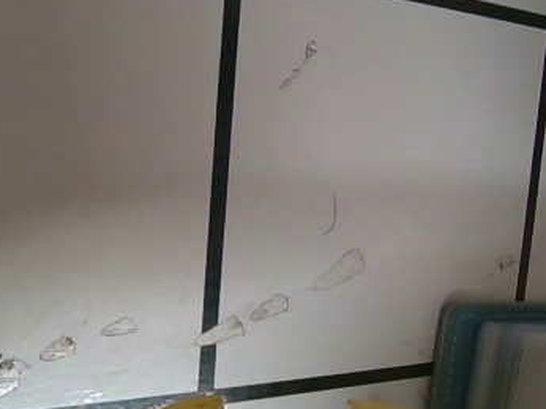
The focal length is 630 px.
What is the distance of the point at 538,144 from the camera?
0.183 meters

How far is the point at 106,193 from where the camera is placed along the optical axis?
12.9 cm

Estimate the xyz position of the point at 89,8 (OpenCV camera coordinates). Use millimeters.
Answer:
(-36, -39, 123)

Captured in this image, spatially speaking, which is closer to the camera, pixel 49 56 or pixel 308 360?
pixel 49 56

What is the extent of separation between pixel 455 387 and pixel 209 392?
0.072 meters

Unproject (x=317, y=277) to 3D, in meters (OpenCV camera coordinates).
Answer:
(0.011, 0.018, 0.155)

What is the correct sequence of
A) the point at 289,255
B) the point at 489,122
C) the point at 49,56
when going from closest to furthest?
1. the point at 49,56
2. the point at 289,255
3. the point at 489,122

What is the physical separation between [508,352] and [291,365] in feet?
0.216

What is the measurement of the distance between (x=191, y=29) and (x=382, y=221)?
0.068 meters

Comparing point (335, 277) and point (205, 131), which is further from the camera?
point (335, 277)

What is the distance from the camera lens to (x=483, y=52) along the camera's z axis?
169mm

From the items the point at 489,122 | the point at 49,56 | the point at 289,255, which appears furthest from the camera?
the point at 489,122

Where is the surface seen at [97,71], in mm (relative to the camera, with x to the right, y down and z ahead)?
(-35, -27, 125)

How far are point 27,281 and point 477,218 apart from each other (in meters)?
0.119

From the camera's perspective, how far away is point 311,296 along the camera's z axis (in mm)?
155

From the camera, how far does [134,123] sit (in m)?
0.130

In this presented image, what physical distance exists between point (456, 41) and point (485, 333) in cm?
8.0

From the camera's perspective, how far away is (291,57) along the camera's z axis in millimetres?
144

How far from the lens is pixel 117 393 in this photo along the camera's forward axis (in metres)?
0.136

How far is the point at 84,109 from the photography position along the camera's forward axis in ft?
0.410

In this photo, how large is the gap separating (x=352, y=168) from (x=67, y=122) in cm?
6.9

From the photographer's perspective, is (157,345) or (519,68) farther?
(519,68)

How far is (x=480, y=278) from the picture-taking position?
0.590 ft
